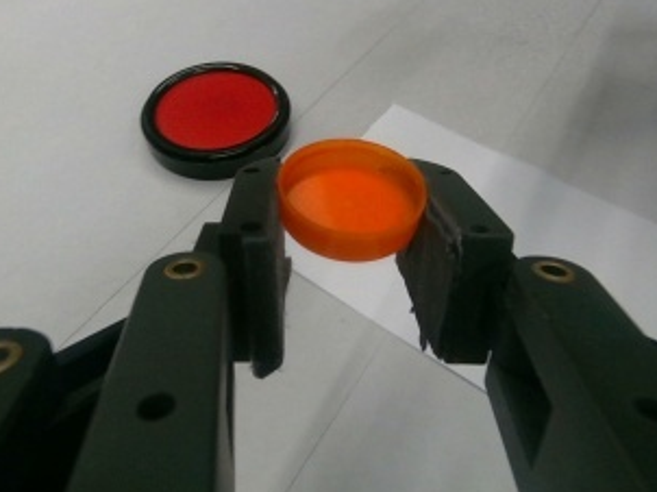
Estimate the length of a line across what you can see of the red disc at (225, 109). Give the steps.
True size ≈ 5.5 cm
Opposite edges: (155, 109), (275, 109)
Size in the image = 275 − 155 = 120 px
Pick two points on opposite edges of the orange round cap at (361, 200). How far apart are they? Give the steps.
True size ≈ 2.5 cm
Opposite edges: (279, 200), (425, 200)
Size in the image = 425 − 279 = 146 px
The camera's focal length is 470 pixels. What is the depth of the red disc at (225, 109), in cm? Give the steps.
Depth = focal length × true size / size in the image = 470 × 5.5 / 120 = 21.5 cm
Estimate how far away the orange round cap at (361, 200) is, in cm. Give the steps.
Depth = focal length × true size / size in the image = 470 × 2.5 / 146 = 8.0 cm
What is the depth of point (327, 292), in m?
0.178
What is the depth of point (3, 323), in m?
0.169
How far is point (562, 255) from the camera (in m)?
0.187
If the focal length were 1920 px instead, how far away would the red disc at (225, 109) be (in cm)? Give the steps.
Depth = focal length × true size / size in the image = 1920 × 5.5 / 120 = 88.0 cm
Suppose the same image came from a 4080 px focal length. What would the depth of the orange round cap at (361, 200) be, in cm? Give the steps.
Depth = focal length × true size / size in the image = 4080 × 2.5 / 146 = 69.9 cm
